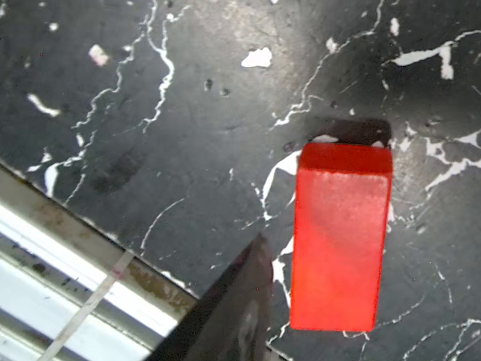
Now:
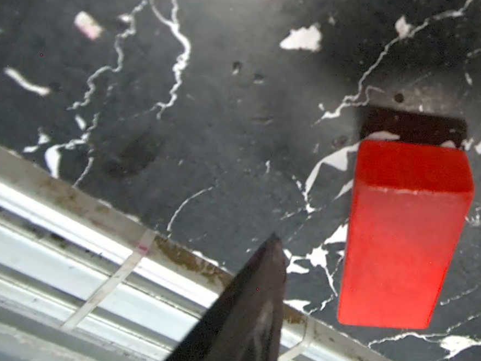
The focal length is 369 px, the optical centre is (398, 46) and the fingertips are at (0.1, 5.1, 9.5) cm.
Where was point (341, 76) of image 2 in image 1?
[288, 88]
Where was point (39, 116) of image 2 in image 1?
[47, 136]
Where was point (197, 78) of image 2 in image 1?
[177, 95]
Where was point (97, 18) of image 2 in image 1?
[106, 49]
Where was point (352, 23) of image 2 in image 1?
[294, 44]
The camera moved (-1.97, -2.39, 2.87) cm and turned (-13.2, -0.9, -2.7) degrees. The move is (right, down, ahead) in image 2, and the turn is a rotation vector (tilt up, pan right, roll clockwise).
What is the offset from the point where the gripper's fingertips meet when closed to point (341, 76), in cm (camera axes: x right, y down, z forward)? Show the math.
In image 1: (288, 88)
Lens distortion: small
Corrected for the turn = (288, 88) rotated by (13.2, 0.9, 2.7) degrees = (294, -2)
Parallax in y = -2 - 76 = -78 px
Pixels from centre = -2 - 46 = -48 px
Depth = (focal length * move down - pixels from centre * move ahead) / parallax = (369 * (-2.39) - (-48) * 2.87) / (-78) = (-881.91 - (-137.76)) / (-78) = -744.15 / (-78) = 9.5 cm
Right of the camera = (x - centre x) * depth / focal length = (341 - 398) * 9.5 / 369 = -1.5 cm
Down from the camera = (y - centre y) * depth / focal length = (76 - 46) * 9.5 / 369 = 0.8 cm
Offset = (right, down, depth) - fingertips = (-1.5, 0.8, 9.5) - (0.1, 5.1, 9.5) = (-1.6, -4.3, 0.0) cm
Would the fingertips close on that exact spot? no
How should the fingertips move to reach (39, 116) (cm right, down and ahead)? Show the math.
In image 1: (47, 136)
Lens distortion: small
Corrected for the turn = (47, 136) rotated by (13.2, 0.9, 2.7) degrees = (64, 33)
Parallax in y = 33 - 116 = -83 px
Pixels from centre = 33 - 46 = -13 px
Depth = (focal length * move down - pixels from centre * move ahead) / parallax = (369 * (-2.39) - (-13) * 2.87) / (-83) = (-881.91 - (-37.31)) / (-83) = -844.6 / (-83) = 10.2 cm
Right of the camera ~ -10.0 cm
Down from the camera ~ 1.8 cm
Offset = (right, down, depth) - fingertips = (-10.0, 1.8, 10.2) - (0.1, 5.1, 9.5) = (-10.1, -3.3, 0.7) cm
Would the fingertips close on that exact spot? no
